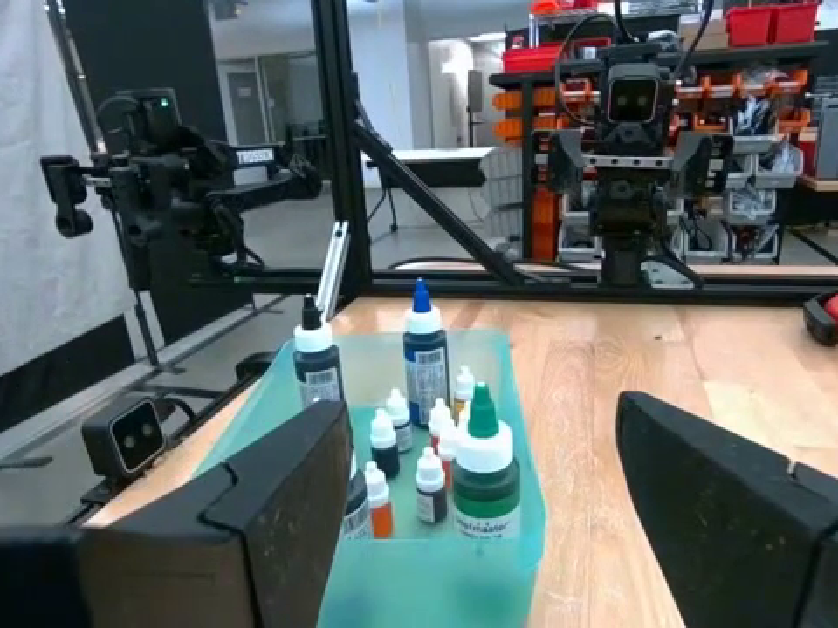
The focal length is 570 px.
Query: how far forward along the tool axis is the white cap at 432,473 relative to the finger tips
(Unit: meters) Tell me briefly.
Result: Something like 0.200 m.
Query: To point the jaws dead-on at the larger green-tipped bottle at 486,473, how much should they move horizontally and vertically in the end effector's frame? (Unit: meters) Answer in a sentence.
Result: Shift 0.014 m right and 0.104 m down.
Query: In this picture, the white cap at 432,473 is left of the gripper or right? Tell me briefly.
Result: Confirmed: left.
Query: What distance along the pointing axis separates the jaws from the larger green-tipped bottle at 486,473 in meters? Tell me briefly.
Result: Something like 0.123 m.
